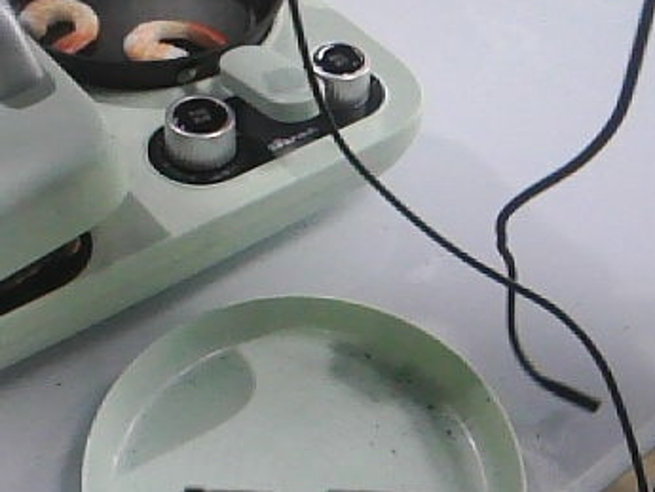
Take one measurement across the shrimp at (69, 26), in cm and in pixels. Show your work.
Real span ≈ 4.3 cm
Edge pixels: (28, 2), (94, 40)
Span in pixels = √((94 - 28)² + (40 - 2)²) = 76 px
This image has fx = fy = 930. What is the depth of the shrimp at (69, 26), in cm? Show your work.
Distance from the camera = focal length · real span / span in pixels = 930 · 4.3 / 76 = 52.6 cm
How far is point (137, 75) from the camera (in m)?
0.466
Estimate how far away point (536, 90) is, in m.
0.593
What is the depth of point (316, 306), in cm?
44.7
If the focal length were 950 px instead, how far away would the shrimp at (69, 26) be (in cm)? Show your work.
Distance from the camera = focal length · real span / span in pixels = 950 · 4.3 / 76 = 53.8 cm
